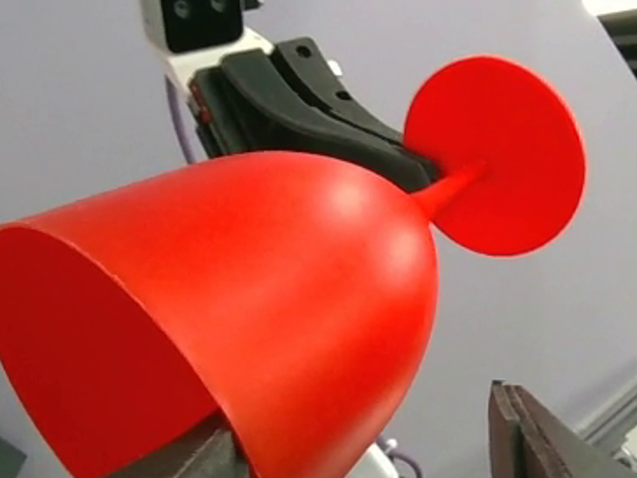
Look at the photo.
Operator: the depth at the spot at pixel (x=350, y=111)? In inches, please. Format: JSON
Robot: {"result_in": 12.2}
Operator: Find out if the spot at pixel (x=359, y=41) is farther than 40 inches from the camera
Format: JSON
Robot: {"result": false}
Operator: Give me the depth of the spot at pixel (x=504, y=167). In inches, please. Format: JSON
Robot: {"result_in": 9.5}
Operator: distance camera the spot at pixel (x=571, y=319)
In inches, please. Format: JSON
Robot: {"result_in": 35.6}
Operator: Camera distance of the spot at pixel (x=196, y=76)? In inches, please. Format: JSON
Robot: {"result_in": 12.9}
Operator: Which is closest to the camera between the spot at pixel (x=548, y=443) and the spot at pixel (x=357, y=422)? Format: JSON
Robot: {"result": "spot at pixel (x=548, y=443)"}
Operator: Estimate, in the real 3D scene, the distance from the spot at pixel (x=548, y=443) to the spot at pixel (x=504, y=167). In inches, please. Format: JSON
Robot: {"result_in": 6.2}
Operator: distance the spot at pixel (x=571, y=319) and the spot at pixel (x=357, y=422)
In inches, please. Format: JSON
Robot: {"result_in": 32.7}
